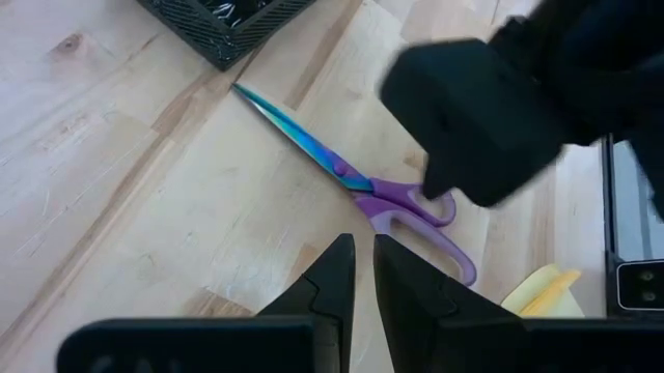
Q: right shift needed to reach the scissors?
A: yes
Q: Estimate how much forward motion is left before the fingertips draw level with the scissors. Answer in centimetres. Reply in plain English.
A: About 12.1 centimeters along the axis.
